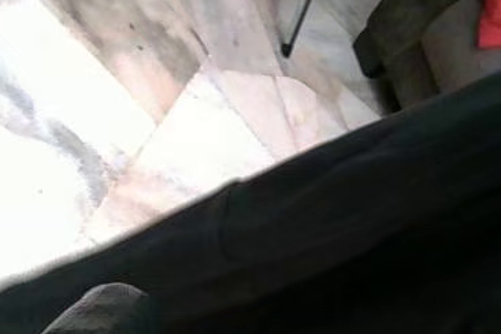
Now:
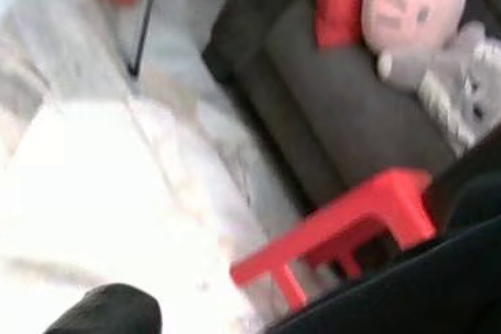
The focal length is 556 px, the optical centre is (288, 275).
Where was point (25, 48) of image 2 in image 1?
[192, 16]
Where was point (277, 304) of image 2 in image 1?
hidden
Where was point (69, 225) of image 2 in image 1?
[204, 187]
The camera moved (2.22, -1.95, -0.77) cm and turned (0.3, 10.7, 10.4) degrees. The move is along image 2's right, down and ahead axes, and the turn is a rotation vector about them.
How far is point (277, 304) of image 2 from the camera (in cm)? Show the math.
In image 1: hidden, so can't triangulate
Depth by eye ≈ 134.6 cm
